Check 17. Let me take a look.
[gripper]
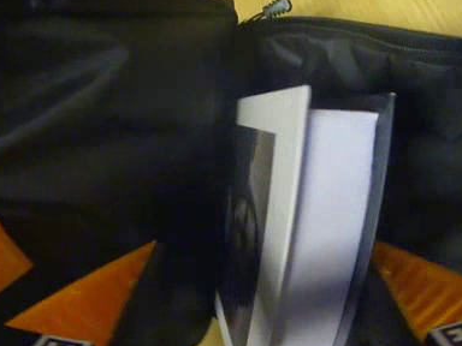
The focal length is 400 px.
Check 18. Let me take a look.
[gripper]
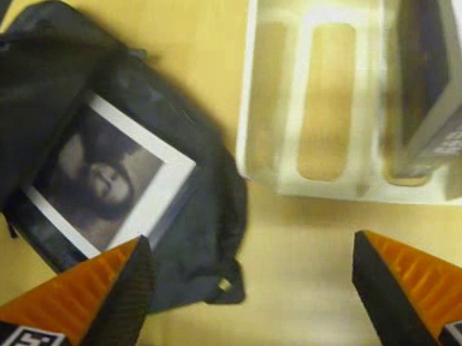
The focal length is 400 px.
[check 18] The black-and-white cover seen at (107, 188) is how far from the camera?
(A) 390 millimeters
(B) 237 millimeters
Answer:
A
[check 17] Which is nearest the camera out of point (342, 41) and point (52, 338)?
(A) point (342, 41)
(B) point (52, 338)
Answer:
B
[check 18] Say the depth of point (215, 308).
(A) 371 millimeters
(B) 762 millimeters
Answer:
A
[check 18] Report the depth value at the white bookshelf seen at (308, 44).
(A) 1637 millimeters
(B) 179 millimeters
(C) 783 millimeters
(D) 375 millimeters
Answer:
D
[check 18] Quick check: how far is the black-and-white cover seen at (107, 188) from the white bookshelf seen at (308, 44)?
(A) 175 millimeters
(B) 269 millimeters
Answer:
B
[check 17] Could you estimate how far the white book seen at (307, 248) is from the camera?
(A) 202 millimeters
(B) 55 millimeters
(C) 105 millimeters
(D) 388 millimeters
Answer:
C
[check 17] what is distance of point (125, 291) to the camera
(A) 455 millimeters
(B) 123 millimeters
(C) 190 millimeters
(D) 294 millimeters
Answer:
B
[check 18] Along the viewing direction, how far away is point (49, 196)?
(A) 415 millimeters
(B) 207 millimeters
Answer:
A
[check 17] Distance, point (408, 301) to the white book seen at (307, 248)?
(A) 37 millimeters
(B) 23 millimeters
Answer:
A
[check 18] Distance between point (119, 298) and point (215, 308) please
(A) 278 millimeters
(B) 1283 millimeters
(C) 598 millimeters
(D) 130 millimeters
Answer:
A
